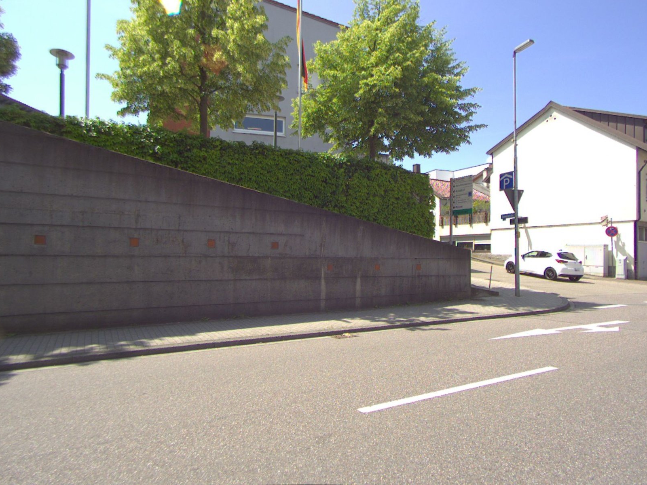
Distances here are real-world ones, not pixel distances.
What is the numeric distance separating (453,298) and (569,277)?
1207cm

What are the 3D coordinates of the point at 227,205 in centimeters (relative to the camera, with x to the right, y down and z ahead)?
(-208, -77, 854)

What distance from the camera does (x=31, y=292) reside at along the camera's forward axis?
264 inches

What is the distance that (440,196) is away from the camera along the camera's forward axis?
114 ft

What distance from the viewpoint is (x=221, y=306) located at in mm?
8468

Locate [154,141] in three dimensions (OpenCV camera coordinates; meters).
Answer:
(-4.35, -2.50, 10.12)

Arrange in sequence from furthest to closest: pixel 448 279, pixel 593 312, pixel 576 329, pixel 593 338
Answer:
pixel 448 279 → pixel 593 312 → pixel 576 329 → pixel 593 338

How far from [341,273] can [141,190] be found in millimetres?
5016

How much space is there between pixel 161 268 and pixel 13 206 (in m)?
2.62

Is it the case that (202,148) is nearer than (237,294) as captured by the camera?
No

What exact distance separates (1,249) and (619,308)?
14379mm

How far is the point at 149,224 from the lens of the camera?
306 inches

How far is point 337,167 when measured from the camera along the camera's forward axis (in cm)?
1260

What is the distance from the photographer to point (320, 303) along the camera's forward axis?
32.1 feet

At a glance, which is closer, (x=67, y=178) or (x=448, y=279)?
(x=67, y=178)

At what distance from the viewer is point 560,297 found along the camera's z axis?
42.5 ft

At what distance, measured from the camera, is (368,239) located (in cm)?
1061

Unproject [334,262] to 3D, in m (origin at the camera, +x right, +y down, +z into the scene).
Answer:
(0.27, 0.49, 10.02)

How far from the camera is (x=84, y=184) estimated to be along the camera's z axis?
7.14 m

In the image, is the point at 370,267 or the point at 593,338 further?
the point at 370,267

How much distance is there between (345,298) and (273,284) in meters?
2.08

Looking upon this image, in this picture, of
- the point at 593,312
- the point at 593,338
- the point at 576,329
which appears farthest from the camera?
the point at 593,312

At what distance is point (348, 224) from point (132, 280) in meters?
5.22
